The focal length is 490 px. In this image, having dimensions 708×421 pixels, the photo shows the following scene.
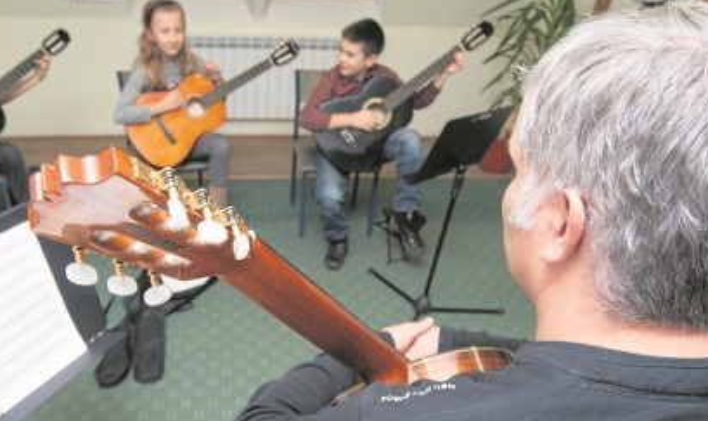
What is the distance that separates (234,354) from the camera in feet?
6.82

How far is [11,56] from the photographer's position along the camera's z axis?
3.69 metres

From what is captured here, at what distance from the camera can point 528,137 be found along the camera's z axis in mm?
638

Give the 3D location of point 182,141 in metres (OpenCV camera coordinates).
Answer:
(-0.97, -0.39, 2.71)

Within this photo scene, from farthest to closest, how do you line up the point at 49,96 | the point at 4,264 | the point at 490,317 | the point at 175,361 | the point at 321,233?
the point at 49,96 → the point at 321,233 → the point at 490,317 → the point at 175,361 → the point at 4,264

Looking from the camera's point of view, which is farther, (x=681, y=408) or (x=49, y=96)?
(x=49, y=96)

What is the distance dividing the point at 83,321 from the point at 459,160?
5.14 ft

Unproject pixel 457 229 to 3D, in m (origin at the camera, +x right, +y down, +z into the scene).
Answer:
(0.66, 0.14, 3.36)

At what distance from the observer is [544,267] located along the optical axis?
2.18ft

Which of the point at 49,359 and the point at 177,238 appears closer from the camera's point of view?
the point at 177,238

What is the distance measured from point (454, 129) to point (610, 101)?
1416 millimetres

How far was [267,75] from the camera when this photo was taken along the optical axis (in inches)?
166

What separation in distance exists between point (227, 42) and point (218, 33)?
10cm

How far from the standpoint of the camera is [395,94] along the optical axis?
277 centimetres

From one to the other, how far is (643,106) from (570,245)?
16 centimetres

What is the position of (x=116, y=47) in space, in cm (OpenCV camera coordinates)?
(-190, -130, 385)

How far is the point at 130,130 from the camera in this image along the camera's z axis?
2598mm

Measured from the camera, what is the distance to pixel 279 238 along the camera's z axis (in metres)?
2.99

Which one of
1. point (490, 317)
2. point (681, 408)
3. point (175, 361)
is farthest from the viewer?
point (490, 317)

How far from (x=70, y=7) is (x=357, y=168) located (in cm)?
263

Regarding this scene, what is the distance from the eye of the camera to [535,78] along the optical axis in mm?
652

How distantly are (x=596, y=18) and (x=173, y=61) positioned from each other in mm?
2592
